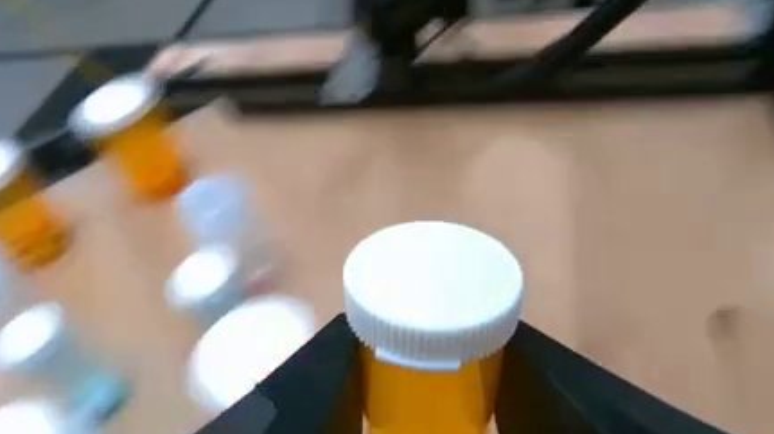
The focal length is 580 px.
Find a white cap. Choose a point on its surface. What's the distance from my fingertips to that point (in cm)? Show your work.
Where the fingertips would meet: pixel (430, 336), depth ~ 11.0 cm
White cap: pixel (433, 277), depth ~ 8.8 cm
Ahead = object depth - fingertip depth = 8.8 - 11.0 = -2.2 cm
Right of the fingertips ~ -0.1 cm
Down from the fingertips ~ -1.3 cm
Total distance = sqrt(ahead**2 + right**2 + down**2) = sqrt((-2.2)**2 + (-0.1)**2 + (-1.3)**2) = 2.6 cm
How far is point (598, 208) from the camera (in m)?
0.497
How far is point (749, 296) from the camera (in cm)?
41.5
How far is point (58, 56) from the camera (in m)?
2.959
